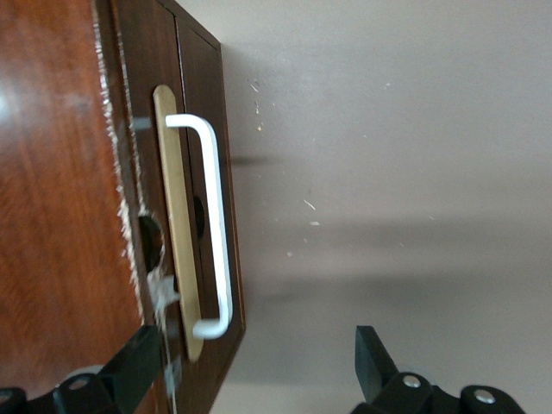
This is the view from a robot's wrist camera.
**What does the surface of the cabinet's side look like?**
It has a glossy, reddish-brown wood-grain look.

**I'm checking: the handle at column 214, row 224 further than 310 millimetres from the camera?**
No.

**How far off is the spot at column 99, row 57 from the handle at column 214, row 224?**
About 117 millimetres.

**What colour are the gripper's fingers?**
Black

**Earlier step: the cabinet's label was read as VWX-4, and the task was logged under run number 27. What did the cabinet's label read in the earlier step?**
VWX-4

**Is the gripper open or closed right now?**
The gripper is open, with a wide gap between its two fingers.

